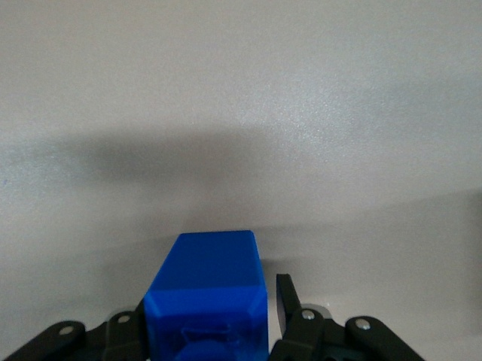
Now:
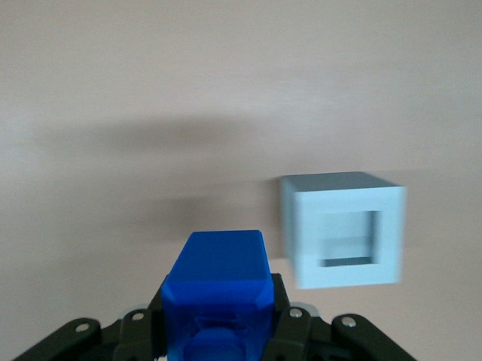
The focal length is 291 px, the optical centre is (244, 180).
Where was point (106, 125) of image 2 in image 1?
[189, 116]
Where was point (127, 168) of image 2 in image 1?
[228, 193]
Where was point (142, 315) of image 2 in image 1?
on the gripper
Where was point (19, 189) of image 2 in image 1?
[35, 242]
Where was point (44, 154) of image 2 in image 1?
[78, 176]
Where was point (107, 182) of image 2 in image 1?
[191, 220]
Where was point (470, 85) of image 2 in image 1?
out of view
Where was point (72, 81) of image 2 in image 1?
[127, 39]
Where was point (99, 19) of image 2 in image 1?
out of view
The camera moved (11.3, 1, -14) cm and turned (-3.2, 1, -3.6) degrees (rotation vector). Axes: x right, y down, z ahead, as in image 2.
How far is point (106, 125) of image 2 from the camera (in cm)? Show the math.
Match in image 1: (189, 116)
Lens distortion: small
Without the rotation = (189, 116) rotated by (3.2, -1, 3.6) degrees = (188, 95)
Shift in x = 188 − 106 = 82 px
Pixels from centre = 188 − 244 = -56 px
Depth = (focal length × move right − pixels from centre × move ahead) / shift = (291 × 11.3 − (-56) × (-14)) / 82 = (3288.3 − 784) / 82 = 2504.3 / 82 = 30.5 cm
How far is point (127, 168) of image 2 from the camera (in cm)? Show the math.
Match in image 1: (228, 193)
Lens distortion: small
Without the rotation = (228, 193) rotated by (3.2, -1, 3.6) degrees = (223, 176)
Shift in x = 223 − 127 = 96 px
Pixels from centre = 223 − 244 = -21 px
Depth = (focal length × move right − pixels from centre × move ahead) / shift = (291 × 11.3 − (-21) × (-14)) / 96 = (3288.3 − 294) / 96 = 2994.3 / 96 = 31.2 cm
